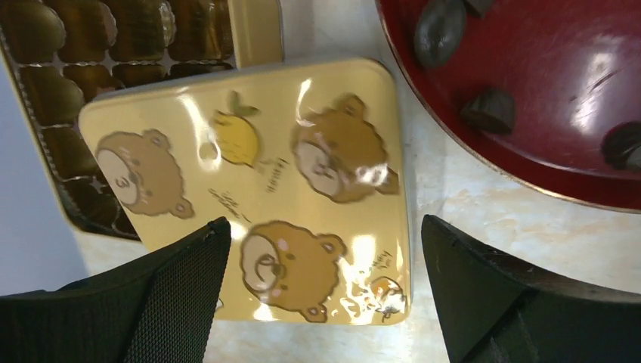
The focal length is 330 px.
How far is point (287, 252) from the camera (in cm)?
21.5
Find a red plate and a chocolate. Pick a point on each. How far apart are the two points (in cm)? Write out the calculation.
Red plate: pixel (550, 49), depth: about 17.6 cm
Chocolate: pixel (444, 17), depth: about 16.6 cm
Gap across the image: about 6.3 cm
Depth gap = 17.6 - 16.6 = 1.0 cm
Total distance = sqrt(gap across the image^2 + depth gap^2) = sqrt(6.3^2 + 1.0^2) = 6.4 cm
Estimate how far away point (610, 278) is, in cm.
21.8
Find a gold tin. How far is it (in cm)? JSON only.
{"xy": [261, 147], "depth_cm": 18.3}
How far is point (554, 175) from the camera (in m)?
0.19
